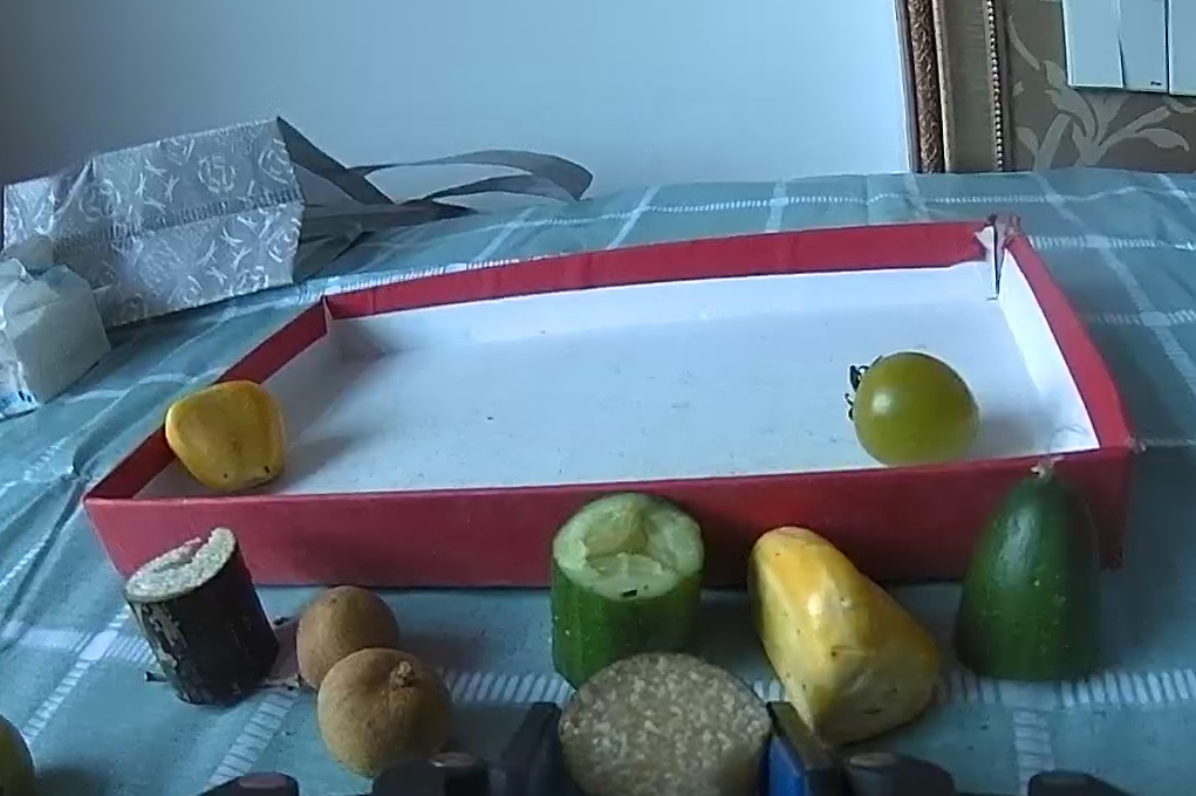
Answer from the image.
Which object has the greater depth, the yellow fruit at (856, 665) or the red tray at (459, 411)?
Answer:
It would be the red tray.
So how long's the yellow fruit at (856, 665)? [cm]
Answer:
About 4.8 cm.
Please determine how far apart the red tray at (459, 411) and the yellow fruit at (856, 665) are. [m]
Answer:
Straight line: 0.211 m.
